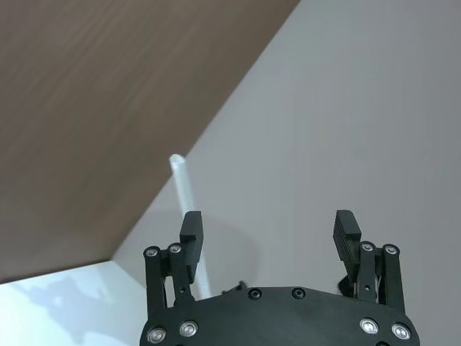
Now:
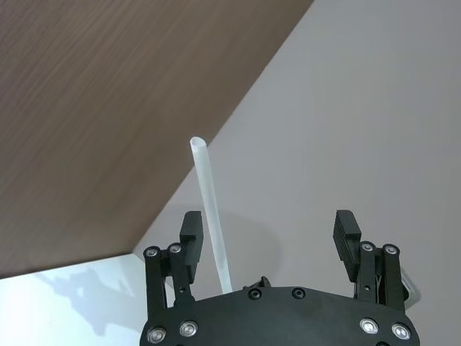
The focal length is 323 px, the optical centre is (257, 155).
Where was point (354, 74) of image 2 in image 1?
[331, 84]
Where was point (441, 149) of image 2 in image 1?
[413, 156]
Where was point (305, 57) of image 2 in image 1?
[284, 66]
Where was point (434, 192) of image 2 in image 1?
[406, 197]
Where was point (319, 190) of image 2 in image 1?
[297, 195]
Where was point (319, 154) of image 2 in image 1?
[297, 160]
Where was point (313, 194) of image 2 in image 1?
[292, 199]
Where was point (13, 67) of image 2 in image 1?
out of view
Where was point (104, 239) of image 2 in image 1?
[83, 246]
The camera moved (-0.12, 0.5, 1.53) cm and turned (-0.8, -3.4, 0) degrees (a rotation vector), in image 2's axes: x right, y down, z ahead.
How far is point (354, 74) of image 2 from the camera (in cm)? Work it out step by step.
In image 1: (331, 84)
Lens distortion: small
With the camera's turn undone = (331, 84) rotated by (0.8, 3.4, 0) degrees = (352, 78)
Parallax in y = 78 − 74 = 4 px, too small to triangulate
Depth by eye ≈ 73.3 cm
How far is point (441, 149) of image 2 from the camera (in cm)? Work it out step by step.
In image 1: (413, 156)
Lens distortion: small
With the camera's turn undone = (413, 156) rotated by (0.8, 3.4, 0) degrees = (437, 151)
Parallax in x = 437 − 441 = -4 px, too small to triangulate
Depth by eye ≈ 66.0 cm
